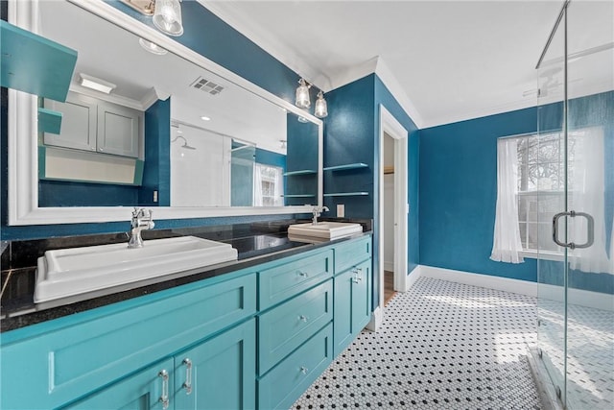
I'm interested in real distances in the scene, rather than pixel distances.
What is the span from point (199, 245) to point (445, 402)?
5.39ft

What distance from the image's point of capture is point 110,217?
1062mm

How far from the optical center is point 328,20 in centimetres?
167

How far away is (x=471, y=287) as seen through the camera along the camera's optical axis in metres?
3.12

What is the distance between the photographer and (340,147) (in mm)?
2316

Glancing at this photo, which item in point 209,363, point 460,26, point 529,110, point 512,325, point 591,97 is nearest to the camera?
point 209,363

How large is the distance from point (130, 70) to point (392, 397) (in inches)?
89.5

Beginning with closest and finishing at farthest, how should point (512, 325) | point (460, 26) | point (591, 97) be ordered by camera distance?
point (591, 97)
point (460, 26)
point (512, 325)

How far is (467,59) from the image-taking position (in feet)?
6.86

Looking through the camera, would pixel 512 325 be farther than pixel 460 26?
Yes

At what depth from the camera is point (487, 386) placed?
1.44 metres

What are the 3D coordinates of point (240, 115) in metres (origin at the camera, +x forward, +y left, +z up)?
(1.66, 0.48, 0.65)

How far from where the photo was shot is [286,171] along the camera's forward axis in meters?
2.06

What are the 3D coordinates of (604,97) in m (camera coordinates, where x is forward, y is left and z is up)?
(1.34, -1.74, 0.63)

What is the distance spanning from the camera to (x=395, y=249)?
308 cm

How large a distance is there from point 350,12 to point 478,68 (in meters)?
1.52

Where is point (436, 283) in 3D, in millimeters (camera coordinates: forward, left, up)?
(3273, -1842, -1123)

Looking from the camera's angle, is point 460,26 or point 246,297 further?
point 460,26

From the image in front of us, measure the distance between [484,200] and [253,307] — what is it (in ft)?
11.3

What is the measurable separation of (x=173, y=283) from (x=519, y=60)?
10.4 ft

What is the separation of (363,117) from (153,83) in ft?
5.40

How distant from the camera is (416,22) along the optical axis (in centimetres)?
168

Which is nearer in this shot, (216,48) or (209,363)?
(209,363)
